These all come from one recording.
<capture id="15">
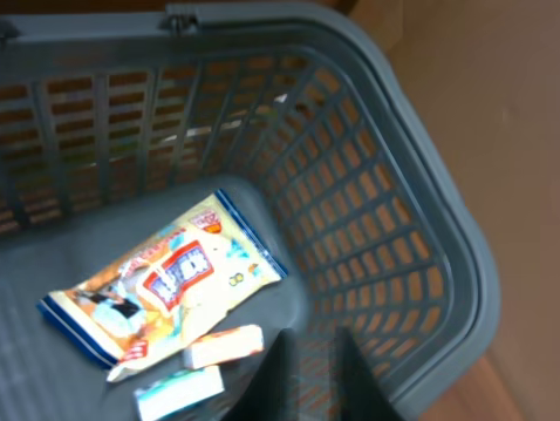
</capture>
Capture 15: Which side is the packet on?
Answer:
left
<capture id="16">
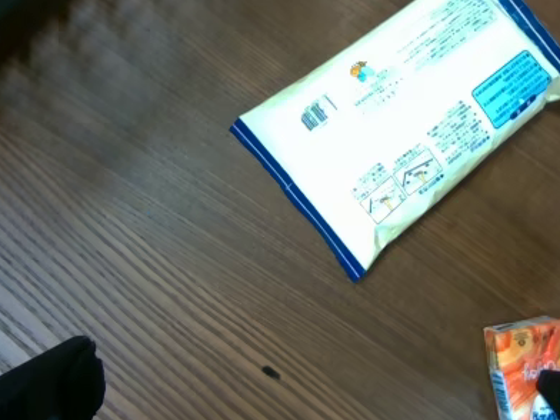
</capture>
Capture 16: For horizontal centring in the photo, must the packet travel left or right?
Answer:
left
